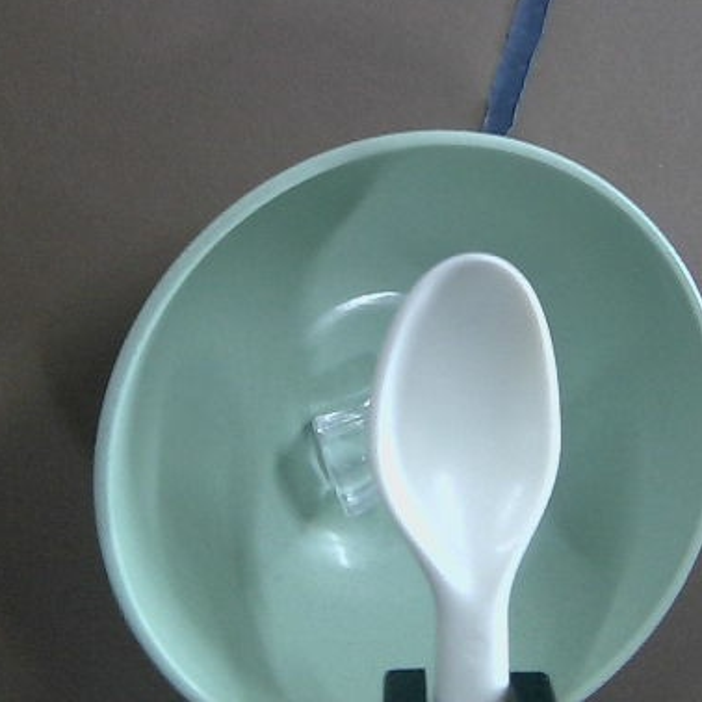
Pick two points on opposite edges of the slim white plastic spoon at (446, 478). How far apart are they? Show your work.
True span: about 3.1 cm
Opposite edges: (377, 478), (554, 478)
Span in the image = 554 - 377 = 177 px
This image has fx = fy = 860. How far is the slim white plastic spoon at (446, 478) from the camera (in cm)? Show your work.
Distance = focal length * true span / span in the image = 860 * 3.1 / 177 = 15.1 cm
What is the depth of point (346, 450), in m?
0.217
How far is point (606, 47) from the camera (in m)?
0.237
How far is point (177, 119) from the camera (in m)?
0.208
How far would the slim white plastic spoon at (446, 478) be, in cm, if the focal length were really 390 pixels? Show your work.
Distance = focal length * true span / span in the image = 390 * 3.1 / 177 = 6.8 cm
